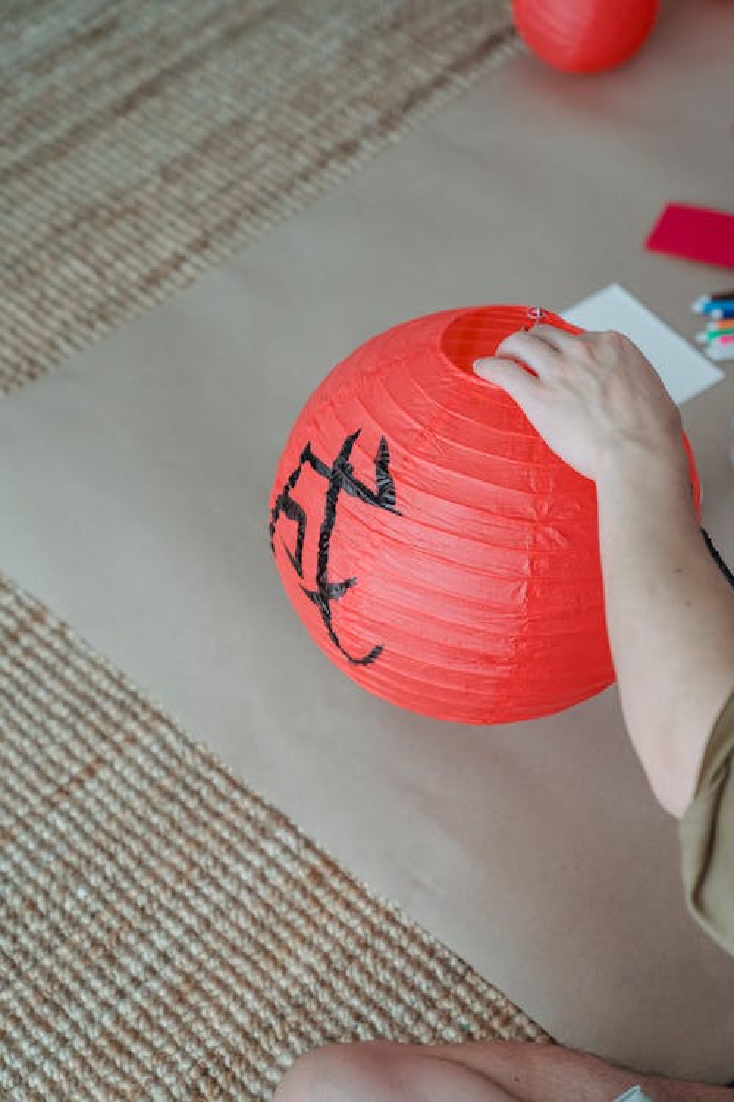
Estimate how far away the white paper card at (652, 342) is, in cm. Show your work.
Endpoints: (585, 298), (709, 389)
Real size ≈ 18.5 cm
Apparent size = √((709 − 585)² + (389 − 298)²) = 154 px
Focal length ≈ 1180 px
Depth = focal length × real size ÷ apparent size = 1180 × 18.5 ÷ 154 = 141.8 cm
